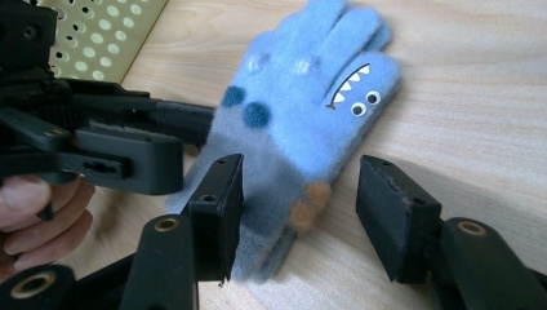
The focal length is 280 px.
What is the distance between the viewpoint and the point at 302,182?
0.372 feet

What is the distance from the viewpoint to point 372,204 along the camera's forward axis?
0.083 m

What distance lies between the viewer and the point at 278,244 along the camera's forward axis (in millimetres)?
114

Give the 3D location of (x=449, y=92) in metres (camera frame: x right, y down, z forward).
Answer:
(0.067, -0.024, 0.105)

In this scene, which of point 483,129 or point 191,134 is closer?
point 483,129

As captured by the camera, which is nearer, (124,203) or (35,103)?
(35,103)

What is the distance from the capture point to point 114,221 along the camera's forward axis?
208 millimetres

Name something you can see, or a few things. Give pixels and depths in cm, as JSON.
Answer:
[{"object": "glove", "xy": [310, 110], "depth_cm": 11.9}]

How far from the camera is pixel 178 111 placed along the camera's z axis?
16.0 centimetres

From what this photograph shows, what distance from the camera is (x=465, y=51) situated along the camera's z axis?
10.7 cm

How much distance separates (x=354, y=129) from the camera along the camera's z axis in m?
0.112

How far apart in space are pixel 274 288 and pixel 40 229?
14.0 centimetres

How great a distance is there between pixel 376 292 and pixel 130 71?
0.296 meters

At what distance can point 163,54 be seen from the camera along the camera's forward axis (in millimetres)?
258

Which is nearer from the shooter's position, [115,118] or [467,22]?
[467,22]

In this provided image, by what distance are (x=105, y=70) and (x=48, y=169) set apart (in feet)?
0.666

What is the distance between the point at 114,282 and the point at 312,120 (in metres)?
0.088

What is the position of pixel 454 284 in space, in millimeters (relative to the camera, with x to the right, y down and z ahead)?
(38, 27, 59)
